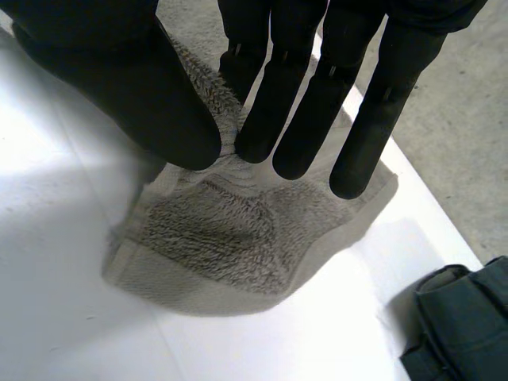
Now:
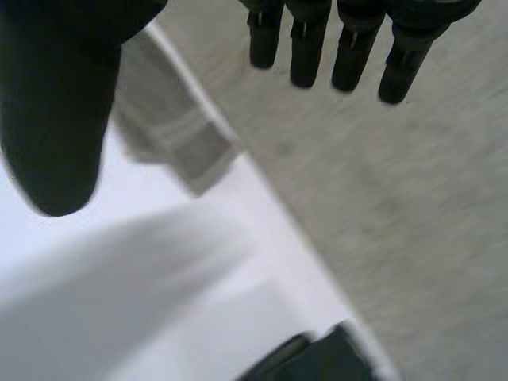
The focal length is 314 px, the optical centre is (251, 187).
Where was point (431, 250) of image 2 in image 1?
out of view
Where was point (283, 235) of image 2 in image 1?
[410, 179]
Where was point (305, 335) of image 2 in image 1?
[458, 266]
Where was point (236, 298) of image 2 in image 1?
[385, 224]
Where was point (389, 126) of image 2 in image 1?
out of view
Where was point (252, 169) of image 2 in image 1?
hidden
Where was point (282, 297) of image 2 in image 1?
[421, 233]
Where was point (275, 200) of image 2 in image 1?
[397, 145]
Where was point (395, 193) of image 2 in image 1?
out of view
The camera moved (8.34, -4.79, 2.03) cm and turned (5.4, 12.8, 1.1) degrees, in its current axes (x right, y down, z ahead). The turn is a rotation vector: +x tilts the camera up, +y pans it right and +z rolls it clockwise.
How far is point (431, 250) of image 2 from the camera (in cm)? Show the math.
Match in image 1: out of view, so can't triangulate
Depth ~ 49.8 cm
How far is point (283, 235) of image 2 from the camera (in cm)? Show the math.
Match in image 1: (410, 179)
Lens distortion: small
With the camera's turn undone = (410, 179) rotated by (-5.4, -12.8, -1.1) degrees = (330, 206)
Disparity in x = 330 - 283 = 47 px
Pixels from centre = 330 - 251 = 79 px
Depth = (focal length * move right - pixels from centre * move ahead) / disparity = (314 * 8.34 - 79 * 2.03) / 47 = (2618.76 - 160.37) / 47 = 2458.39 / 47 = 52.3 cm
